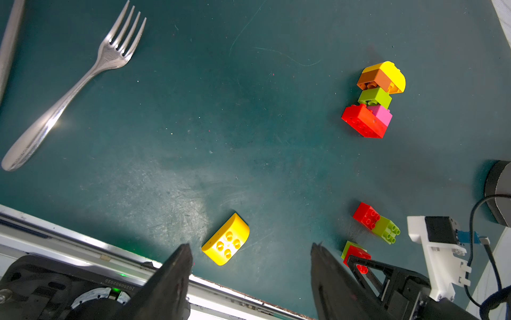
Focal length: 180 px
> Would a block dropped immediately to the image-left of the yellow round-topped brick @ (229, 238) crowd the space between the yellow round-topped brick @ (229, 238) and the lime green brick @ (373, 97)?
no
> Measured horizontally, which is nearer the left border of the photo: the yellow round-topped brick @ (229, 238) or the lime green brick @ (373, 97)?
the yellow round-topped brick
